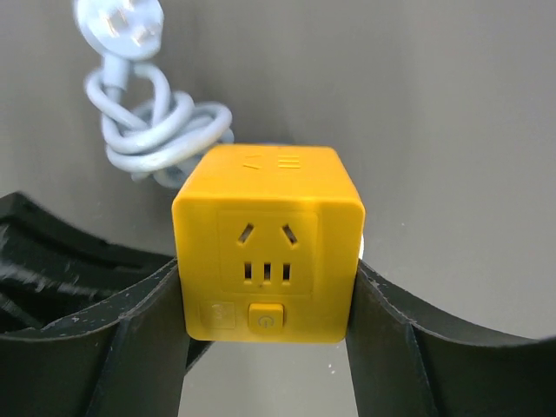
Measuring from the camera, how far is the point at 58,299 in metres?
0.12

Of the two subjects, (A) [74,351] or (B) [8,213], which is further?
(B) [8,213]

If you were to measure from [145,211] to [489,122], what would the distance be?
23.4 cm

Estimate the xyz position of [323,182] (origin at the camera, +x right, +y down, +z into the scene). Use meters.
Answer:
(0.016, -0.010, 0.117)

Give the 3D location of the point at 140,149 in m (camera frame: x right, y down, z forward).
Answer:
(-0.065, -0.029, 0.161)

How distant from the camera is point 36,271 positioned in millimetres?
113

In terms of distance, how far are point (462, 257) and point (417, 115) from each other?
100 mm

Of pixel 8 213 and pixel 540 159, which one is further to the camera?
pixel 540 159

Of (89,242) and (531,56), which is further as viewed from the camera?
(531,56)

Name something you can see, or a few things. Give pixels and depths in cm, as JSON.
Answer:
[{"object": "yellow cube socket", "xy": [268, 252], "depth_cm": 11.0}]

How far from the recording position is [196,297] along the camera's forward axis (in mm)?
115

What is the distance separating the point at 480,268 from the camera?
230 mm

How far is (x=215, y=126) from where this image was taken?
175mm

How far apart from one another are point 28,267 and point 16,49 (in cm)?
18.5

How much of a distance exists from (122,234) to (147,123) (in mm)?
90

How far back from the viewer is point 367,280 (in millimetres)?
107

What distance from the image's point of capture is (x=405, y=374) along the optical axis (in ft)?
0.24

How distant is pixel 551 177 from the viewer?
0.22 metres
